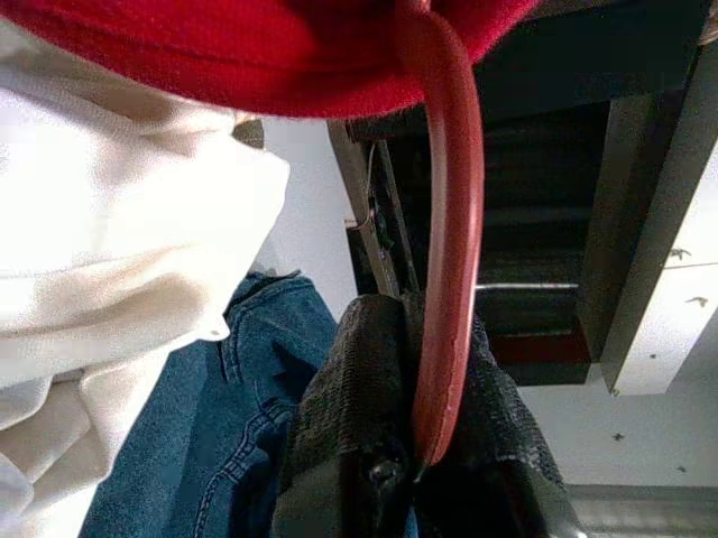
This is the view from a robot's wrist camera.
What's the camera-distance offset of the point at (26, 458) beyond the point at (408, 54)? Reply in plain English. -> Roughly 3.1 in farther from the camera.
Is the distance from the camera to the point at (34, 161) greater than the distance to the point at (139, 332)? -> No.
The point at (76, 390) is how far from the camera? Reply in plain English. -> Roughly 6.4 in.
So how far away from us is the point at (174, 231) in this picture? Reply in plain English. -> Around 6.0 in.
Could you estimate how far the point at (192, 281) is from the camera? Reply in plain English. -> It's roughly 6.6 in from the lens.
